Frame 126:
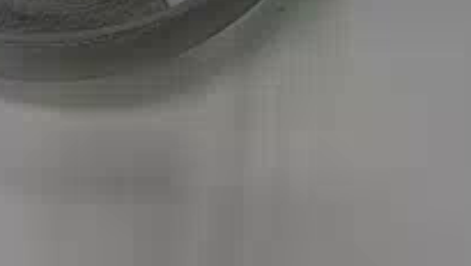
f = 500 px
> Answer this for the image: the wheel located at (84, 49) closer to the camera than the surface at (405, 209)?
Yes.
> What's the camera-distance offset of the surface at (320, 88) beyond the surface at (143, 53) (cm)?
4.7 centimeters.
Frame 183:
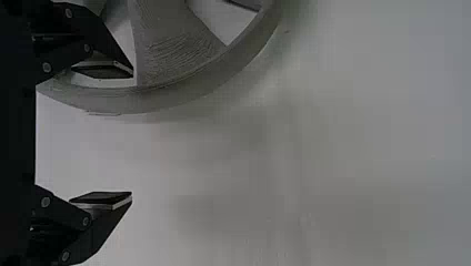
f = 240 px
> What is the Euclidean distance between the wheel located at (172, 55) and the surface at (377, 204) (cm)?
22.3 centimeters.
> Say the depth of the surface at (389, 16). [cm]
23.3 centimeters.
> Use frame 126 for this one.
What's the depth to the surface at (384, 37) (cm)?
28.5 centimeters.
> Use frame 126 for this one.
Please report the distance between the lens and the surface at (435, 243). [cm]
27.0 centimeters.
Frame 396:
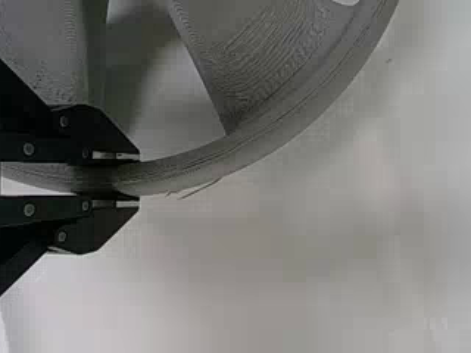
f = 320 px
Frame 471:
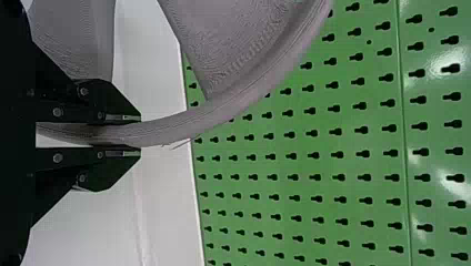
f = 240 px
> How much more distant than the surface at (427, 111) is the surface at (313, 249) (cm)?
10.9 centimeters.
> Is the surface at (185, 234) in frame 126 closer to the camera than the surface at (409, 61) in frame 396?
No.
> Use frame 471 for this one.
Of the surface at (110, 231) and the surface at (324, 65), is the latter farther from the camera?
Yes.
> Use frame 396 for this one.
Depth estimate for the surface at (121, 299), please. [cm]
20.4 centimeters.
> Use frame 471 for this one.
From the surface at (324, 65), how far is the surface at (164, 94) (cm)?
37.5 centimeters.
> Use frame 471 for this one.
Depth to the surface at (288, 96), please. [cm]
54.7 centimeters.
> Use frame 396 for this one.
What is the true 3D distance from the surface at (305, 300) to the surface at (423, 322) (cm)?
7.6 centimeters.
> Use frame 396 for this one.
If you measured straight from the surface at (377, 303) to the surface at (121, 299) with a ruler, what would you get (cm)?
16.1 centimeters.
